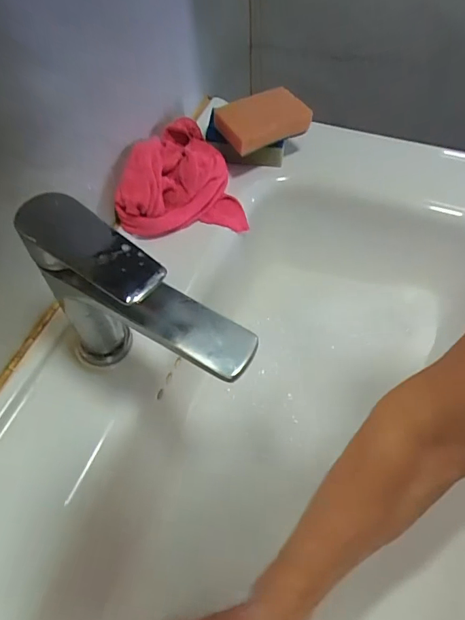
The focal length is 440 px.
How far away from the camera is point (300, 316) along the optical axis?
1.884ft

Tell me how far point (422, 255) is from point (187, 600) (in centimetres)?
46.2

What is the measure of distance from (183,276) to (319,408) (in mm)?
229

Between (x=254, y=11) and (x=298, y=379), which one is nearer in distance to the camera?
(x=298, y=379)

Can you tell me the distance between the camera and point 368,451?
31.9 centimetres

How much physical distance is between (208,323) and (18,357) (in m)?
0.227

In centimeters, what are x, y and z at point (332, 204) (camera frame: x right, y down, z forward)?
(13.2, -13.9, 58.5)

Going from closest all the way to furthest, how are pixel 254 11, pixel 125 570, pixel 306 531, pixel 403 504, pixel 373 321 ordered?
pixel 403 504 < pixel 306 531 < pixel 125 570 < pixel 373 321 < pixel 254 11

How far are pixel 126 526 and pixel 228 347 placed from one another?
10.79 inches

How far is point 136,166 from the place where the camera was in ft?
1.515

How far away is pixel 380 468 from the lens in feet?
1.019

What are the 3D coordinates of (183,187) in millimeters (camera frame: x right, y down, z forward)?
(-54, -136, 493)

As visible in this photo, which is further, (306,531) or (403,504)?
(306,531)

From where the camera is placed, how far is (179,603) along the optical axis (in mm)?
429

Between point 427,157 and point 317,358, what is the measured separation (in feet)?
0.936

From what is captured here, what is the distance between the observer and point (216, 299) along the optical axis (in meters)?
0.574

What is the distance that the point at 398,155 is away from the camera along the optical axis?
563 millimetres

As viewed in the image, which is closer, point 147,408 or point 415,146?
point 147,408

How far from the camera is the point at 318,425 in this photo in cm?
48.5

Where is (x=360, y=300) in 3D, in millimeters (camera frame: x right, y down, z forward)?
(166, -13, 576)

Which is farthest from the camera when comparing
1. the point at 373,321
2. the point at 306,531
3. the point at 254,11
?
the point at 254,11

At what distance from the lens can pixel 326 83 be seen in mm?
750

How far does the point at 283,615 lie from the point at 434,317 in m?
0.356
